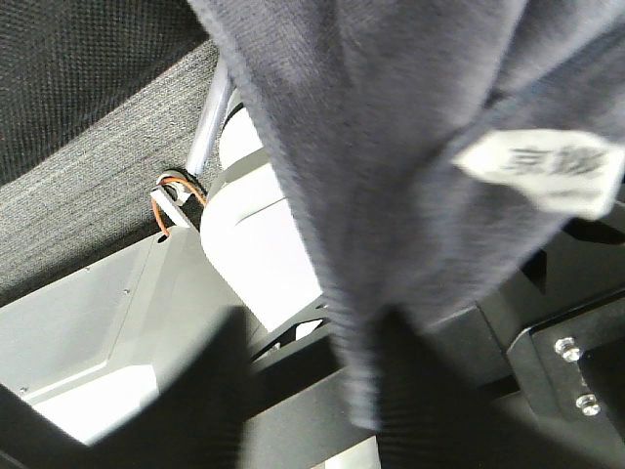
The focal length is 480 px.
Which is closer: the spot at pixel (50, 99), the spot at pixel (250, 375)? the spot at pixel (250, 375)
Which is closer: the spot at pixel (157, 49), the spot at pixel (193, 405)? the spot at pixel (193, 405)
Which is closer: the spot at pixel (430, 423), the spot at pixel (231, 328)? the spot at pixel (430, 423)
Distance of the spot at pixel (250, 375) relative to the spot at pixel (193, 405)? 22 mm
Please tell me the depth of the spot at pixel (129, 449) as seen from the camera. 62 mm
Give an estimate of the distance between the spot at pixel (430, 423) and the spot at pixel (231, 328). 46 mm
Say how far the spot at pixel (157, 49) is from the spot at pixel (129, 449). 133 mm
